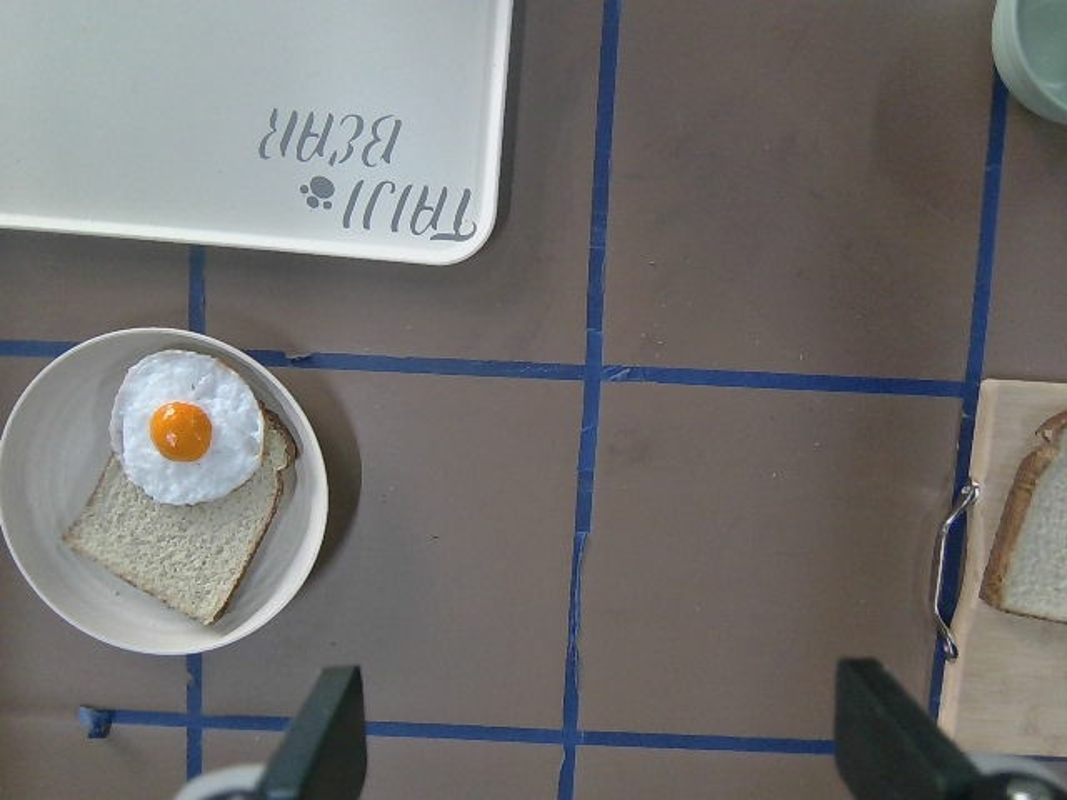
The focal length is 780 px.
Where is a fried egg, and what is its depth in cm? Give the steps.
Position in the image: (187, 417)
Edges: (110, 427), (264, 427)
Apparent size = 264 - 110 = 154 px
Actual size ≈ 9.1 cm
Depth = focal length · actual size / apparent size = 780 · 9.1 / 154 = 46.1 cm
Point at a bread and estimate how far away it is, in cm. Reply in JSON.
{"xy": [184, 554], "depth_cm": 46.9}
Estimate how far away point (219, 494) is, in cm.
45.9
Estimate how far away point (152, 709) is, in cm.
50.1
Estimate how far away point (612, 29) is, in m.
0.457
